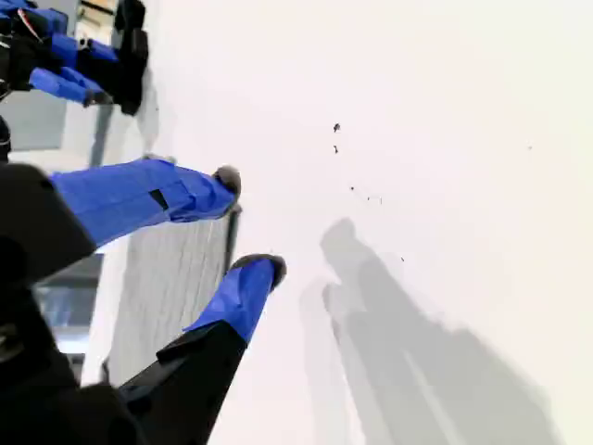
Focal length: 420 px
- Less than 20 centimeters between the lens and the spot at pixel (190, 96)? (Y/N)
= N.
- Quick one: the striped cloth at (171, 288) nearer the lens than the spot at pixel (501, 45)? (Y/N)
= N.
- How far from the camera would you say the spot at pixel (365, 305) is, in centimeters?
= 14.3
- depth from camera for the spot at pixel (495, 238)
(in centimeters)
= 10.5
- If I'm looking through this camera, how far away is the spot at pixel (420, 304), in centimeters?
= 12.3
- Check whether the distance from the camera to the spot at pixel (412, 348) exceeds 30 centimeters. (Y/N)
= N.
